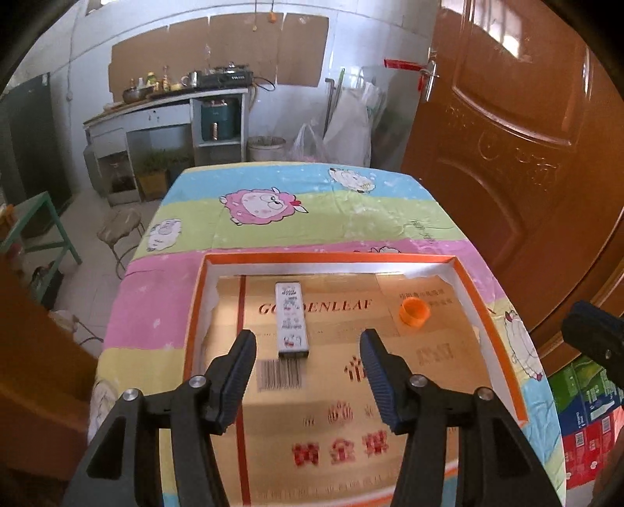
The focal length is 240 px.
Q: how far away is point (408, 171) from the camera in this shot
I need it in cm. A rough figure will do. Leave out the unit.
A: 89
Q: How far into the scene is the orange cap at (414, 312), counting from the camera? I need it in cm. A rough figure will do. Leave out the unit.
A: 23
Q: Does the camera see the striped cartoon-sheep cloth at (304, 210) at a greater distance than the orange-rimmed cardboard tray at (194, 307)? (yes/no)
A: Yes.
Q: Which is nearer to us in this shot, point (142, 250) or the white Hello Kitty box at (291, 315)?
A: white Hello Kitty box at (291, 315)
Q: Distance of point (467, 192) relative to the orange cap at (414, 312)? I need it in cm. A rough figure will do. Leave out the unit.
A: 61
